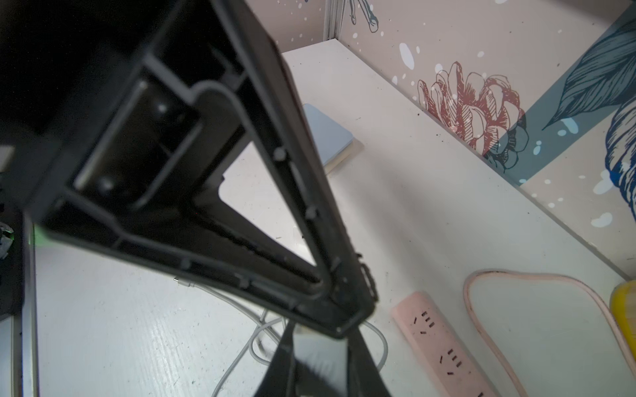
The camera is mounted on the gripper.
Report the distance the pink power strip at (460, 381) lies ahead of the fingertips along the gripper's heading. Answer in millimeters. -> About 70 mm along the axis.
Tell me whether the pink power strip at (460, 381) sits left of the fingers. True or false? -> false
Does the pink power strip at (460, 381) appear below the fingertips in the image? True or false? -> True.
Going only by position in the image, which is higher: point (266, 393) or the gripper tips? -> The gripper tips are higher in the image.
